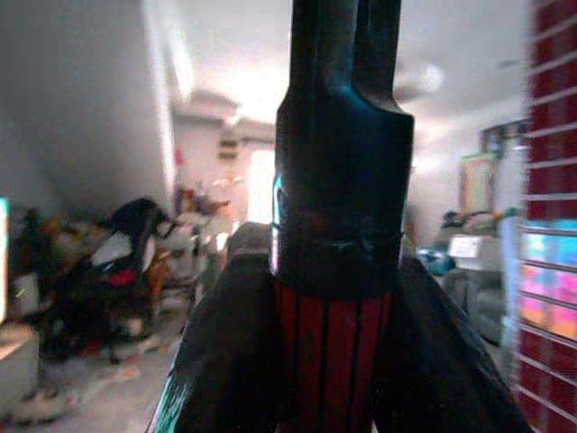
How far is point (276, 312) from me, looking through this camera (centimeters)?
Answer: 6.2
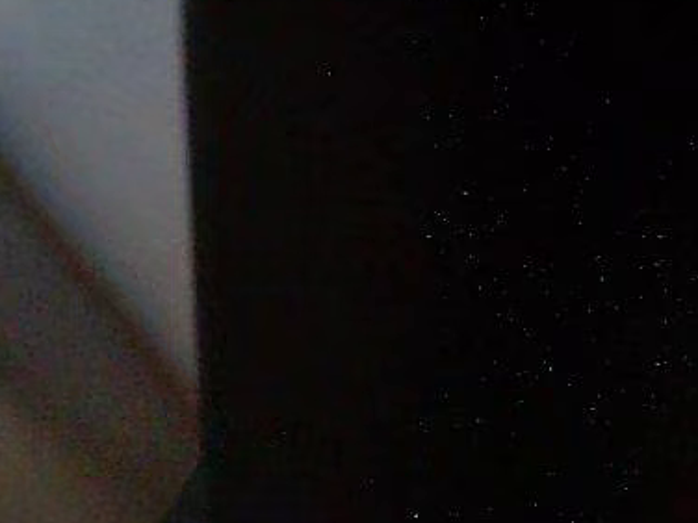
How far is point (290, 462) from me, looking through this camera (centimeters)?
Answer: 6.3
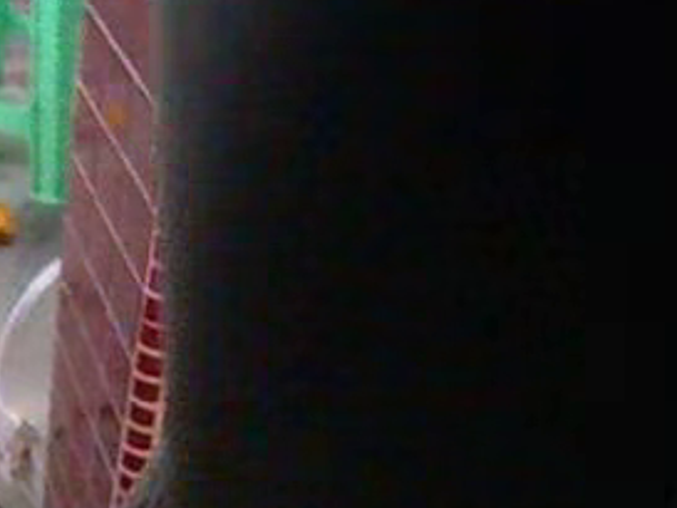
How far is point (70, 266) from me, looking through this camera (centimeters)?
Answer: 61.5
